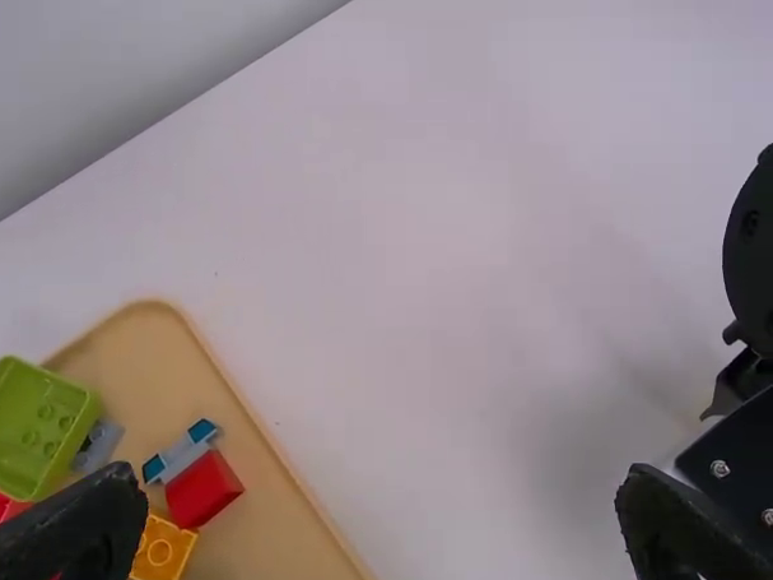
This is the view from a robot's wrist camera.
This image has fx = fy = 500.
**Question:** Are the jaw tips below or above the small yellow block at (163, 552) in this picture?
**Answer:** Above.

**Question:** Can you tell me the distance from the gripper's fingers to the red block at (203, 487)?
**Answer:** 21.7 cm.

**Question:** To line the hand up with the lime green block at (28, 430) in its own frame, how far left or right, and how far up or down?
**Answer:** Left: 20.9 cm, then down: 12.2 cm.

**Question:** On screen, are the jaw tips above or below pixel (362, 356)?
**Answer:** Below.

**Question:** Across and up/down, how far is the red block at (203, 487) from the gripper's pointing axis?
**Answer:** Left: 9.8 cm, then down: 13.8 cm.

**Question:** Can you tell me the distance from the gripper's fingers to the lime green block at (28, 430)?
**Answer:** 29.3 cm.

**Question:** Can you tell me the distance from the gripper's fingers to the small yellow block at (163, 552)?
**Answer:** 23.0 cm.

